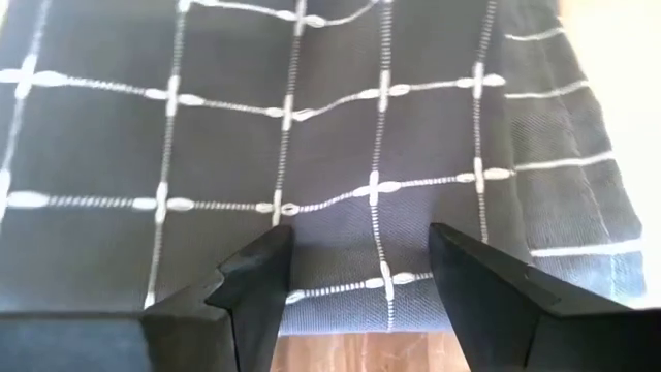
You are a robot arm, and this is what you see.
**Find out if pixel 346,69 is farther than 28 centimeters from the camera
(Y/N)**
N.

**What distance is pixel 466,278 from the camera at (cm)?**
8.2

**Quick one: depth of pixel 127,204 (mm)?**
109

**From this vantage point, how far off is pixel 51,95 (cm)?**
11.1

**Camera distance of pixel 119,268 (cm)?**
10.2

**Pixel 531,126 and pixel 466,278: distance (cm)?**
8.1

